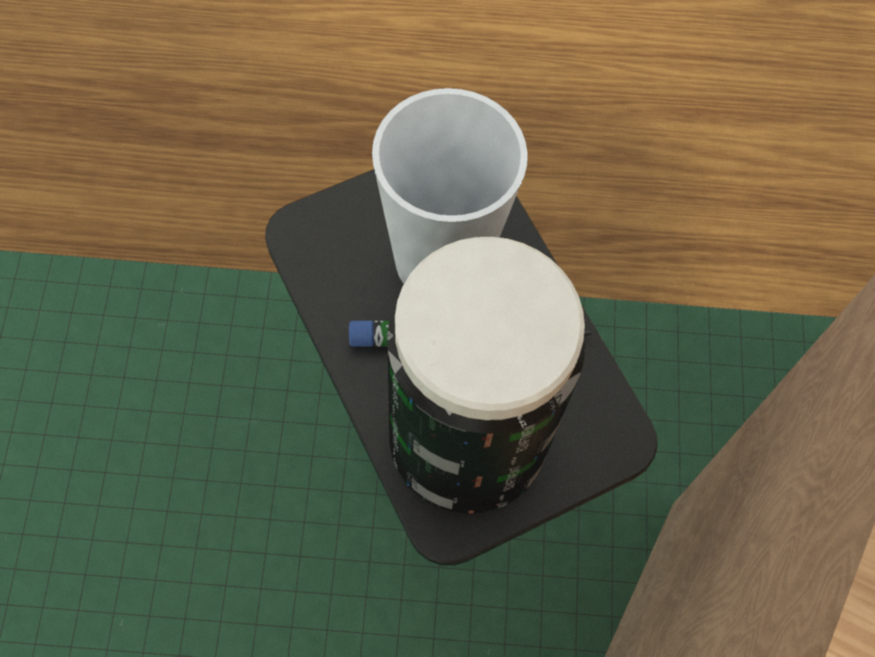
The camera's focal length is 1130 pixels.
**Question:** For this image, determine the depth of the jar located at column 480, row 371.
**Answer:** 435 mm

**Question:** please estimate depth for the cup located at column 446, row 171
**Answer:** 590 mm

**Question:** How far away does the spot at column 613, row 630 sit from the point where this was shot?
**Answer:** 711 mm

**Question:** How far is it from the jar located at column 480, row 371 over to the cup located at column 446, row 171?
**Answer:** 184 mm

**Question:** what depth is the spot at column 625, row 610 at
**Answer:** 713 mm

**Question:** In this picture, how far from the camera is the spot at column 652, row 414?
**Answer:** 769 mm

